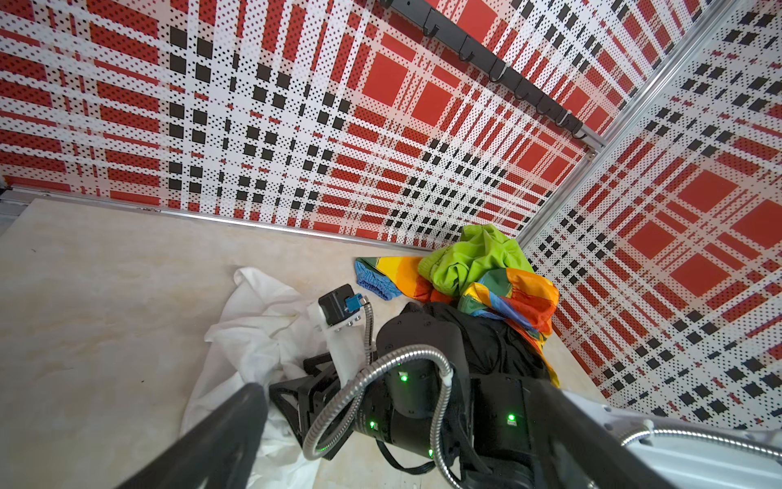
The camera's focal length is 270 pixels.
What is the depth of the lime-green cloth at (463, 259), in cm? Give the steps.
Real size ≈ 25.3 cm
Edges: (419, 273), (518, 243)
Size in the image = √((518 - 419)² + (273 - 243)²) = 103 px
Distance = focal length · real size / size in the image = 270 · 25.3 / 103 = 66.3 cm
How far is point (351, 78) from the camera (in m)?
0.497
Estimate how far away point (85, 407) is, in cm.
28.2
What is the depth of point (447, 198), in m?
0.779
